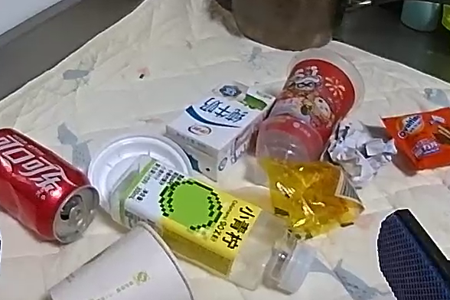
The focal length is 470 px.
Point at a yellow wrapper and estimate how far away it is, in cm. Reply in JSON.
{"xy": [306, 196], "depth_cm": 35.5}
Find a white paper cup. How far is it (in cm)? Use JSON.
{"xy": [121, 299], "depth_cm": 28.1}
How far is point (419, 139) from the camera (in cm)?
44.4
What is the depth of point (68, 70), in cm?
54.7
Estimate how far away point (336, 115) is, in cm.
45.8
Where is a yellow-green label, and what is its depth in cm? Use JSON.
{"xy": [195, 223], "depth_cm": 34.3}
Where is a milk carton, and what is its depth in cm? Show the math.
Position in the image: (214, 127)
Endpoints: (200, 99), (246, 146)
Size in pixels = sqrt((246 - 200)^2 + (146 - 99)^2) = 66 px
True size ≈ 6.8 cm
Depth = focal length * true size / size in pixels = 470 * 6.8 / 66 = 48.4 cm
